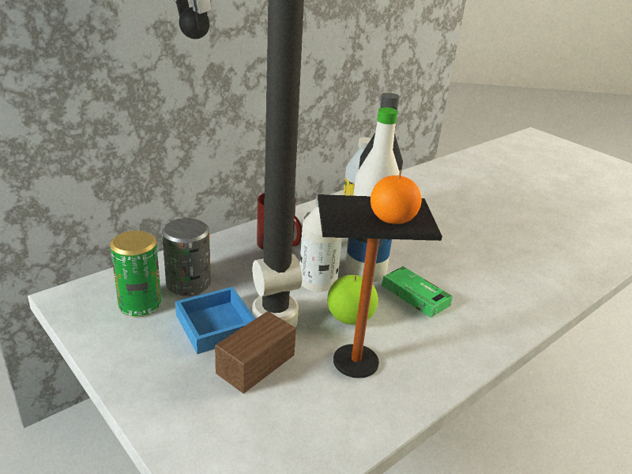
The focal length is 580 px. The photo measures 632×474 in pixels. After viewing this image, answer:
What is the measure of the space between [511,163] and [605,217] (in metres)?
0.307

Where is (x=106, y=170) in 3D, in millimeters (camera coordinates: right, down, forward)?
(-465, -148, 1289)

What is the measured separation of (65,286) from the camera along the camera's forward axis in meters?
0.955

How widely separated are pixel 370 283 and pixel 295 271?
0.433 ft

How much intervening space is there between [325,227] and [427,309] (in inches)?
13.48

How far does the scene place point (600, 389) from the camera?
67.44 inches

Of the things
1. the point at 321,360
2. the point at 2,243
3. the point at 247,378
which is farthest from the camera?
the point at 2,243

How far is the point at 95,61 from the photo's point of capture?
116.9 cm

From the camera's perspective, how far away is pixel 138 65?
1.231 m

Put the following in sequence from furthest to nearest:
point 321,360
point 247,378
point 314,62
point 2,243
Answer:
point 314,62 > point 2,243 > point 321,360 > point 247,378

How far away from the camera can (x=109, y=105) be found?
4.029 feet

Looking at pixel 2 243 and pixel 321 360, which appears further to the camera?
pixel 2 243

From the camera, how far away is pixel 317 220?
0.936 meters

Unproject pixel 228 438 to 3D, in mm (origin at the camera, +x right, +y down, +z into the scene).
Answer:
(-108, 249, 721)

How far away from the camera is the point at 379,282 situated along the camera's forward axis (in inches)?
40.49

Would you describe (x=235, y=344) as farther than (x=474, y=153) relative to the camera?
No

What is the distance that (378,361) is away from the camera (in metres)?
0.845

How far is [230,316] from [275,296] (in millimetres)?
98

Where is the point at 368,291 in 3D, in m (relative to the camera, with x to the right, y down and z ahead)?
(0.070, 0.073, 0.776)

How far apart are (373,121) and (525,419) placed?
97.2 centimetres

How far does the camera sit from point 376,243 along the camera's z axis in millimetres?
737

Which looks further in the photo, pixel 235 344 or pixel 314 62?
pixel 314 62

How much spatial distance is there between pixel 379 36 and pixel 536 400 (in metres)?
1.130
